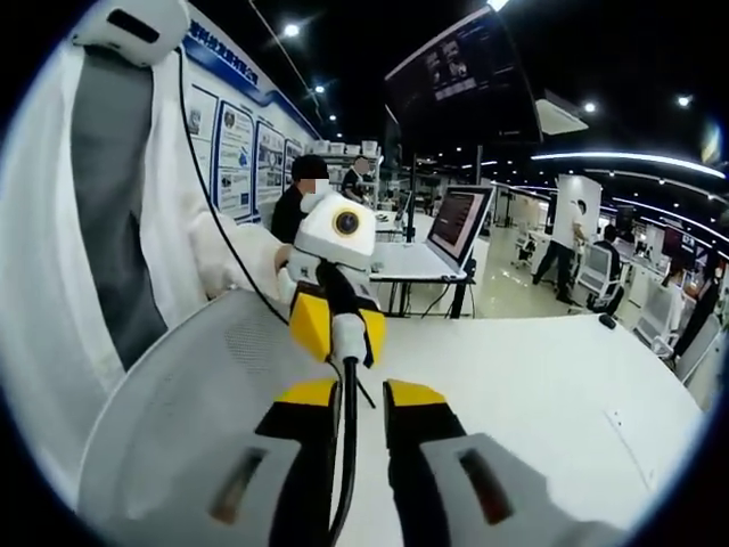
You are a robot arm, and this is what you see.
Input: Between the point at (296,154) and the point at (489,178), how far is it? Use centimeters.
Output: 439.2 centimeters
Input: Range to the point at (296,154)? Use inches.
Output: 137.5 inches
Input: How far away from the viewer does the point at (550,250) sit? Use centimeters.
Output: 269.3 centimeters
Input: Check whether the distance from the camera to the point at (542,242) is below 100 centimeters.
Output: no
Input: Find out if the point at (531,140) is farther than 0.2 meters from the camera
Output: yes
